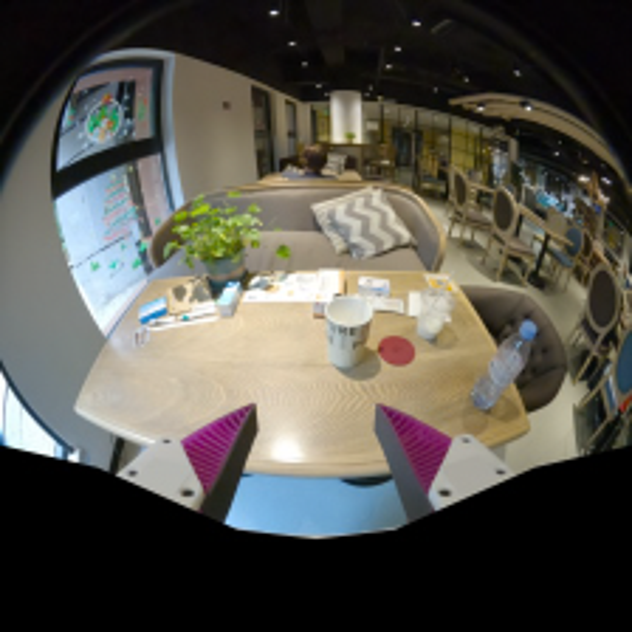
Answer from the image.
In photo terms, if a rope tied to the leafy potted plant at (218,238) is pulled leftwards, does the leafy potted plant at (218,238) move toward the centre or away from the centre?
Answer:
Away from the centre
In a depth map where nearer surfaces are rendered brighter, which of the bottle at (512,356) or the small white cup at (354,311) would appear darker?
Answer:
The small white cup
Which direction, right or left as seen in the image, should the leafy potted plant at (218,238) be nudged to get it closer to the small white cup at (354,311)?
Answer:
Right
Suppose the image is mirrored so that its top and bottom trade places. Is the bottle at (512,356) then on the left or right side?
Answer:
Right
If I tell you to grab whichever is farther right in the image, which do you take, the small white cup at (354,311) or the bottle at (512,356)?
Answer:
The bottle
